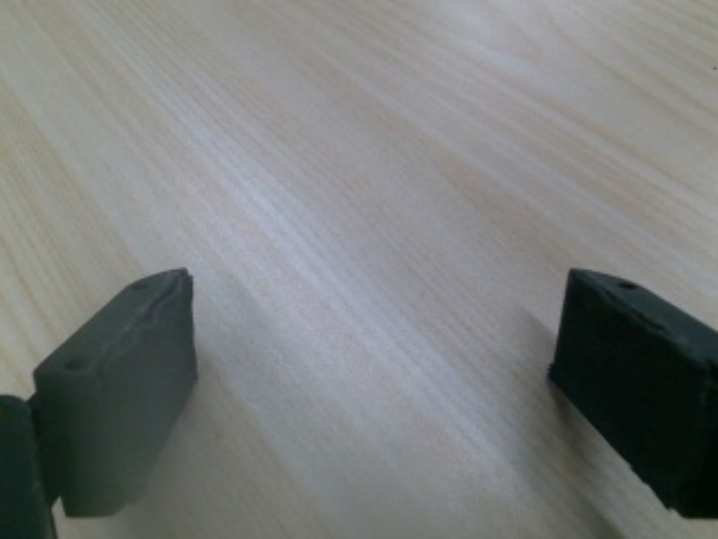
Operator: Estimate the camera's range to the surface at [99, 439]. Measure in centimeters.
Robot: roughly 6 centimetres
Operator: What depth would a depth sensor at the camera report for the surface at [113, 68] in centimeters?
Robot: roughly 15 centimetres
Operator: distance from camera to the surface at [319, 111] in centimeters?
Robot: roughly 14 centimetres
Operator: How far into the scene is the surface at [633, 104], counting from the camera in centimeters?
Robot: roughly 15 centimetres
Operator: distance camera the surface at [404, 492]
Measure in centimeters.
Robot: roughly 9 centimetres
